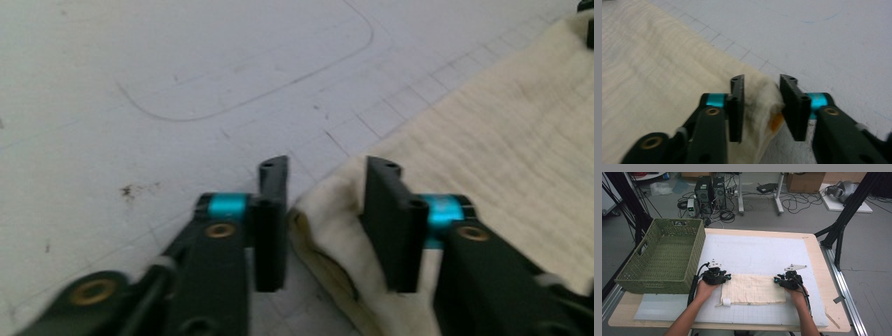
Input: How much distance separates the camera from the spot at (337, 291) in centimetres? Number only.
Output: 9.2
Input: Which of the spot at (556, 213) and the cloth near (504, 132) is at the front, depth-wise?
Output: spot at (556, 213)
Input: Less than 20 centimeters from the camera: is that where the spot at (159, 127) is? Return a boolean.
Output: True
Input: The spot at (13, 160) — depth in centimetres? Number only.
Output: 10.7
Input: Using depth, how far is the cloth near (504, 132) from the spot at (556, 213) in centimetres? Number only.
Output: 4.5
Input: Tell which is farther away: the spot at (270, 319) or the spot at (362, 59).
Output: spot at (362, 59)
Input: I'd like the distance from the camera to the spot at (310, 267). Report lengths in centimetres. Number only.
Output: 9.2
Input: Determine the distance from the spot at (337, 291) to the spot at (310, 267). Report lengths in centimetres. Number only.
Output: 1.1
